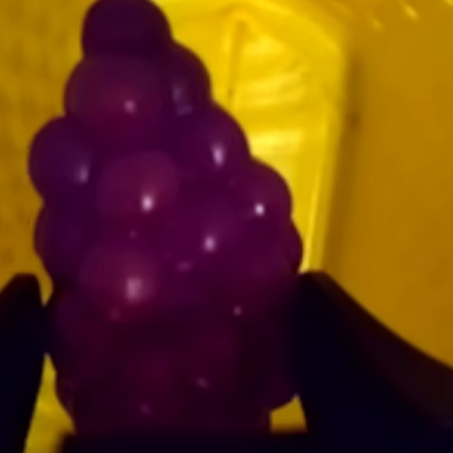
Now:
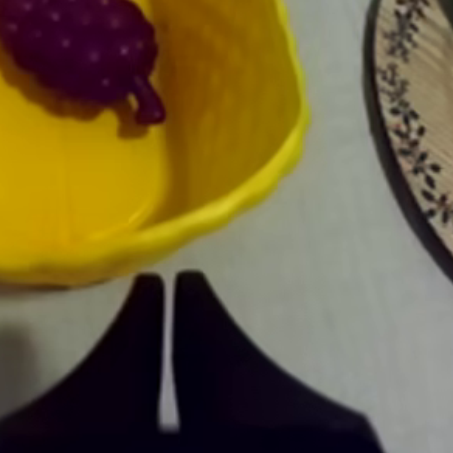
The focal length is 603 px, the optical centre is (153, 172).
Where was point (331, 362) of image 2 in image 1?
out of view
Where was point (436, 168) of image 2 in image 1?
out of view
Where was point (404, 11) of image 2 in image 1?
out of view
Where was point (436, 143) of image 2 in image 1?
out of view
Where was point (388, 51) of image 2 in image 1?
out of view
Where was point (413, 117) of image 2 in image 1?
out of view
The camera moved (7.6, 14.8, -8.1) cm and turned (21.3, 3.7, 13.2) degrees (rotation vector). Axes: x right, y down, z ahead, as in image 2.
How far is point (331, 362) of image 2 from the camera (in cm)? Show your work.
In image 1: out of view, so can't triangulate
Depth by eye ≈ 29.5 cm
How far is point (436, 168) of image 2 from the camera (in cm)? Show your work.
In image 1: out of view, so can't triangulate
Depth by eye ≈ 32.5 cm
